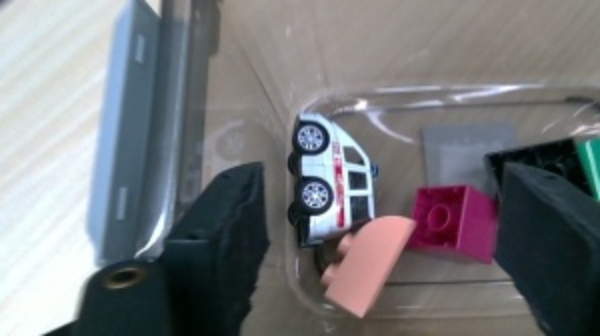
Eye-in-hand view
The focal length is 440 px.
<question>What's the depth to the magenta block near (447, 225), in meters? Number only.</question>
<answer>0.205</answer>
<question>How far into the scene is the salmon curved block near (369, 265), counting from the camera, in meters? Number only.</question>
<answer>0.195</answer>
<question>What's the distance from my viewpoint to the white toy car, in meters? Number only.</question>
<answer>0.199</answer>
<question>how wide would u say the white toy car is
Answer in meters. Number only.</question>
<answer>0.037</answer>
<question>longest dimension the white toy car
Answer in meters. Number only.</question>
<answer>0.055</answer>
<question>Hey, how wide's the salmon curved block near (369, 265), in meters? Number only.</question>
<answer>0.027</answer>
